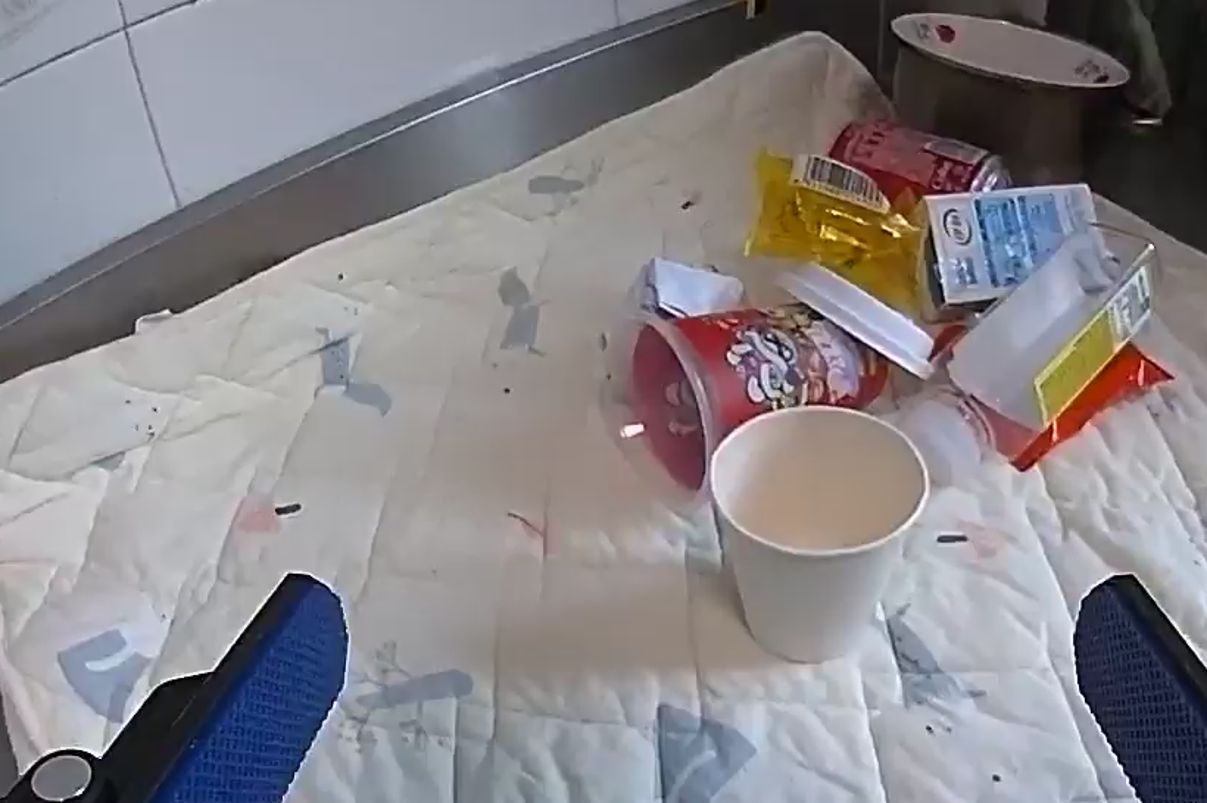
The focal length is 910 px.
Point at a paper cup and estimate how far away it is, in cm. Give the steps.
Pixel: (820, 496)
Endpoints: (708, 482), (891, 565)
Size in the image = sqrt((891 - 708)^2 + (565 - 482)^2) = 201 px
Real size ≈ 7.0 cm
Distance = focal length * real size / size in the image = 910 * 7.0 / 201 = 31.7 cm
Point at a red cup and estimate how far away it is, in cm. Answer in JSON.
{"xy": [705, 377], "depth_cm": 36.5}
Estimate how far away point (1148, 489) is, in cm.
39.6
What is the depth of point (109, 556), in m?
0.366
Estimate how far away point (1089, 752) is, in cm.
29.2
